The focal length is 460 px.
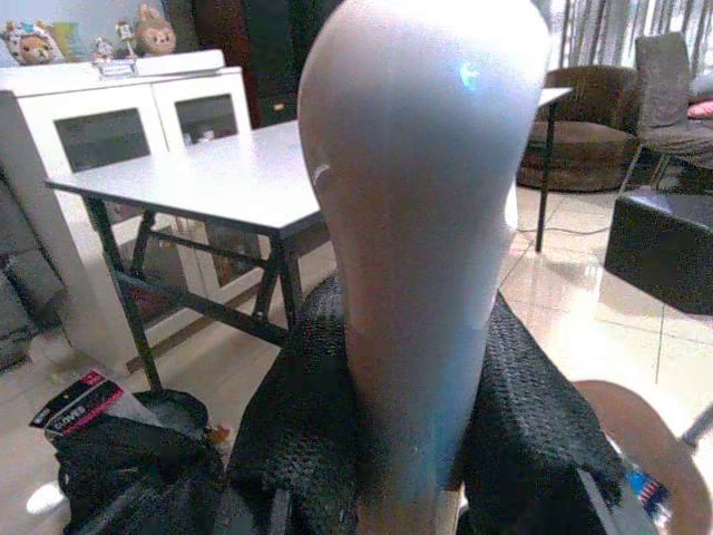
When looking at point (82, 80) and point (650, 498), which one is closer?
point (650, 498)

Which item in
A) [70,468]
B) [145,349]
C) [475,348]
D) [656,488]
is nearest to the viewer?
[475,348]

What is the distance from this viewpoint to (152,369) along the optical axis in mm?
1059

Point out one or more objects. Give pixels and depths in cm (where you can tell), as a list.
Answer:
- packet (81, 405): 78.4 cm
- broom handle (418, 201)

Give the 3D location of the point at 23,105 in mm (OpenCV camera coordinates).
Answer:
(-755, -368, 1021)

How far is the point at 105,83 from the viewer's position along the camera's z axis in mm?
1144

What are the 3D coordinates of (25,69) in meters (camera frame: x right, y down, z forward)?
(-0.766, -0.457, 1.042)

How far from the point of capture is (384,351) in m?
0.06

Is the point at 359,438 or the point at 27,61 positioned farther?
the point at 27,61

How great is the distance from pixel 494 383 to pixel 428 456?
1.4 centimetres

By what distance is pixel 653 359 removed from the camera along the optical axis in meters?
1.22

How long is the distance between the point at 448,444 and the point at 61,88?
4.341 feet

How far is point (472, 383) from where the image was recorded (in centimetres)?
6.3

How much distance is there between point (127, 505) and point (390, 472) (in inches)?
31.96

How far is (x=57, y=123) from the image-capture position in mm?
1089

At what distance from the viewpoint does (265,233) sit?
55.3cm

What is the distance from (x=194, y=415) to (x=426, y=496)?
97.8 cm

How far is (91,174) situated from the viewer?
91.6 cm
